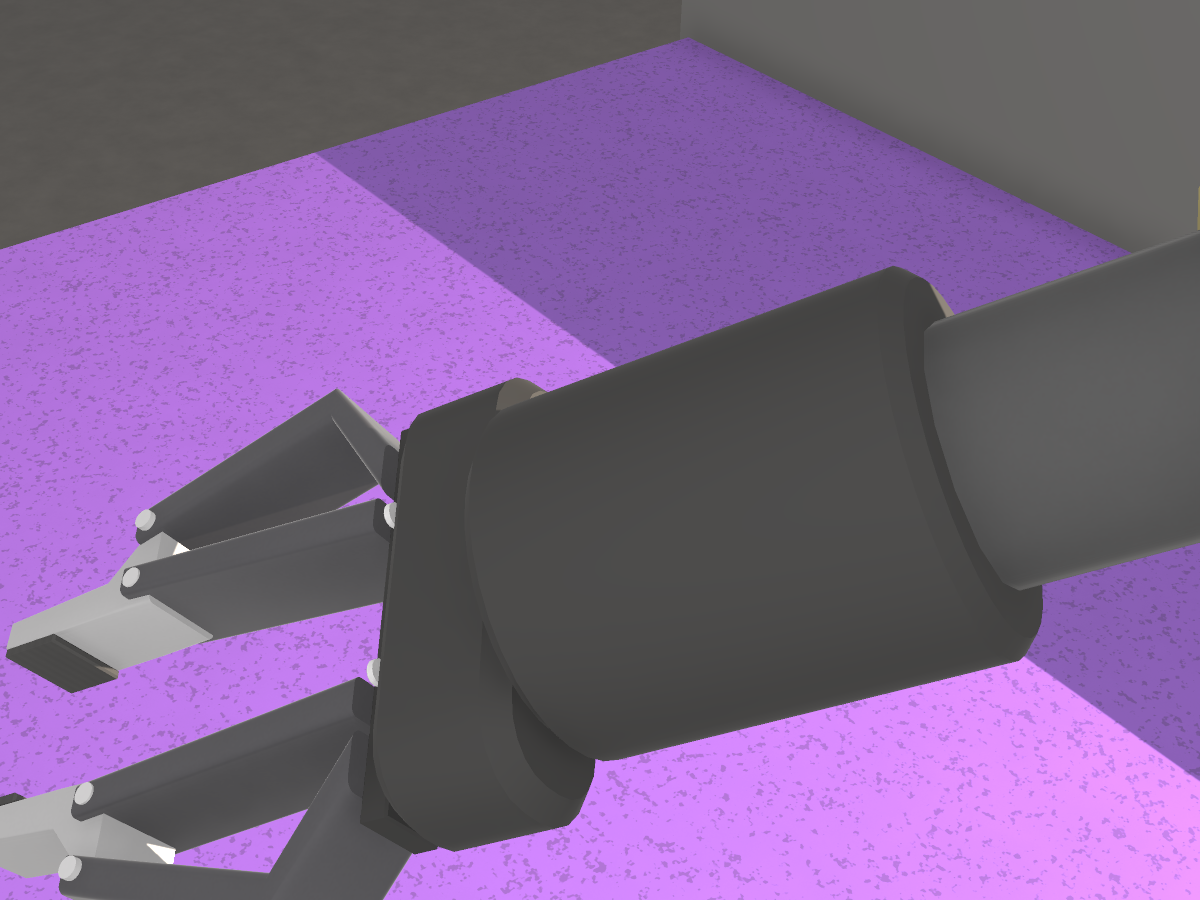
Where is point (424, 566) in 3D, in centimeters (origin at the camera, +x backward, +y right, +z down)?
(-28.5, -3.2, 2.1)

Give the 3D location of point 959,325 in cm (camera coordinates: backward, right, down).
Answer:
(-24.7, 5.6, -1.9)

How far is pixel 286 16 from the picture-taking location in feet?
11.714

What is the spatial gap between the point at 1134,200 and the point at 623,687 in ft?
3.307

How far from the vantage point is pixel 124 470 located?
0.943 meters

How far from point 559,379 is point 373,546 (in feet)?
2.368

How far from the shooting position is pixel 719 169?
1.271m

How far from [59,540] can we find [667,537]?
720 millimetres

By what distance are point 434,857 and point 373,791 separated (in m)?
0.464

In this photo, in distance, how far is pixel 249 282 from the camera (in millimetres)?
1117

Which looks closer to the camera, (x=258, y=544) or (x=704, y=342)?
(x=704, y=342)

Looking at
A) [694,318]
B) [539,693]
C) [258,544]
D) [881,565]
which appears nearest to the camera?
[881,565]

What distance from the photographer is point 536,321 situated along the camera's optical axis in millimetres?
1085

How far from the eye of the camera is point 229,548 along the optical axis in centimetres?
32.6

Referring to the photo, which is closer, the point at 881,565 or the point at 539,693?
the point at 881,565

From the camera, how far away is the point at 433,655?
273mm

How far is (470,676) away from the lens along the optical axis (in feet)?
0.871

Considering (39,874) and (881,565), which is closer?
(881,565)

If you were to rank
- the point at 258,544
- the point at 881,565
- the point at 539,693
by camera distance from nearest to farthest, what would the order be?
the point at 881,565 < the point at 539,693 < the point at 258,544

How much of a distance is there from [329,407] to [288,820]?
450 mm

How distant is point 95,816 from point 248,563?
5.7 cm

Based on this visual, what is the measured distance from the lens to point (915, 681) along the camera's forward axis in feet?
0.830

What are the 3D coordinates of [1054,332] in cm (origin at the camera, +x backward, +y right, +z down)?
(-23.4, 6.7, -1.7)
